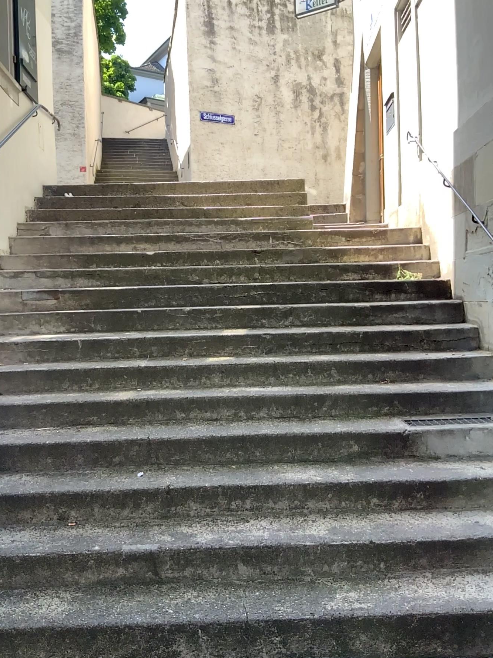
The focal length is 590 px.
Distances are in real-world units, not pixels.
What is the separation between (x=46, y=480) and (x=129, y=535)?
607 millimetres

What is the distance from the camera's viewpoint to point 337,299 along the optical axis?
451 centimetres

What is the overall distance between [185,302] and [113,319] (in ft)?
1.82

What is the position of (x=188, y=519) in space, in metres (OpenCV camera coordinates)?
(-0.28, 0.89, 2.81)

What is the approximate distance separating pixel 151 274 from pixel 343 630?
3.28 meters

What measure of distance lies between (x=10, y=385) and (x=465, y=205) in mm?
3355

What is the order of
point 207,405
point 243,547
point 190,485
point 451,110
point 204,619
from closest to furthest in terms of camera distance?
point 204,619, point 243,547, point 190,485, point 207,405, point 451,110

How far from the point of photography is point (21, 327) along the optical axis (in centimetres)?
428

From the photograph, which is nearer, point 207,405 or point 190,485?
point 190,485

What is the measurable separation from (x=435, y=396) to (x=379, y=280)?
1.38 meters

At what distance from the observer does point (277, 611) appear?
2336 millimetres

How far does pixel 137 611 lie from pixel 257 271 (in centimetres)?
308

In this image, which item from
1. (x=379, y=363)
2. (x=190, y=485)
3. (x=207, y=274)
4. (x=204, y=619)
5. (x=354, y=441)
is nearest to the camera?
(x=204, y=619)

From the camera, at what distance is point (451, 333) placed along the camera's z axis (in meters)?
4.13

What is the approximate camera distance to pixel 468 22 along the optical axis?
3938 mm

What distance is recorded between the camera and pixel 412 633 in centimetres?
235

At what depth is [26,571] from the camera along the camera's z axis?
2605mm

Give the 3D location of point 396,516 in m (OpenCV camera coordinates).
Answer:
(0.70, 0.87, 2.79)

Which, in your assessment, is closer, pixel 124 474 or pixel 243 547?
pixel 243 547

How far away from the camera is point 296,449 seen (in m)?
3.20

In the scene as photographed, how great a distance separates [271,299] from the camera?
178 inches

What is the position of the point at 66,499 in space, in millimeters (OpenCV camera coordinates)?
(-885, 836, 2921)

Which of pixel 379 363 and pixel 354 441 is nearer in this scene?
pixel 354 441
